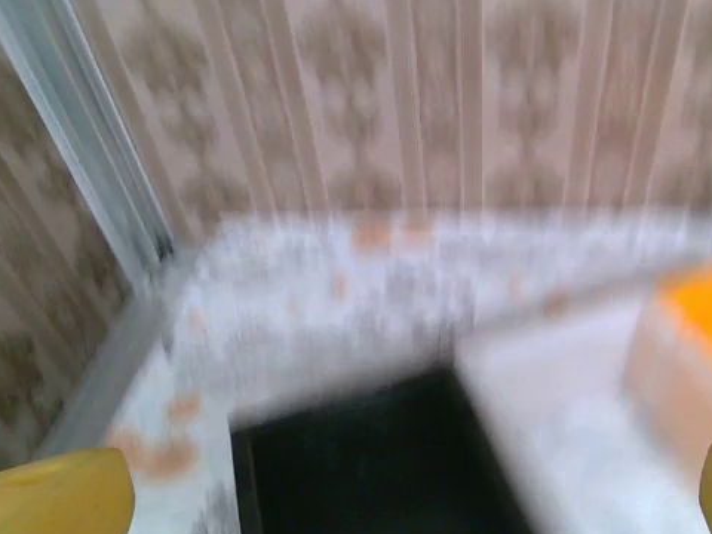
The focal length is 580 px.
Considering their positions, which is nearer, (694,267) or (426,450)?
(426,450)

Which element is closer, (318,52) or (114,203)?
(318,52)

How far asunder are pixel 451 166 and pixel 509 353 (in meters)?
0.219

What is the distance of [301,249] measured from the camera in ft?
1.692

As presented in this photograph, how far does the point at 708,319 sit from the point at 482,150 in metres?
0.221

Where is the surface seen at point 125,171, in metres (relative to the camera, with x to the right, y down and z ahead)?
(-0.204, -0.085, 0.529)

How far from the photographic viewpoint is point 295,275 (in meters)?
0.491

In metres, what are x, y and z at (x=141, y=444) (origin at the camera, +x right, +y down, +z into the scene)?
(-0.139, 0.115, 0.389)

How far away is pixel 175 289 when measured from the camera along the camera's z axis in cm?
52.3

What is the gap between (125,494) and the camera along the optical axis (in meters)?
0.097

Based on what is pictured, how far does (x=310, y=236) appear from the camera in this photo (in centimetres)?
52.7

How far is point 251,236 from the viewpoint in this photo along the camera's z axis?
541 mm

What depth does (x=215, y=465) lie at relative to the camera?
1.209ft

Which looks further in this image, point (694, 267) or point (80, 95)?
point (80, 95)

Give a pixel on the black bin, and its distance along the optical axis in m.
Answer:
[325,481], 0.339 m

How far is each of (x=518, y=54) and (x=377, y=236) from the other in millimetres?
191

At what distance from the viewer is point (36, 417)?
1.504ft

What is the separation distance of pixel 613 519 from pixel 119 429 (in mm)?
314
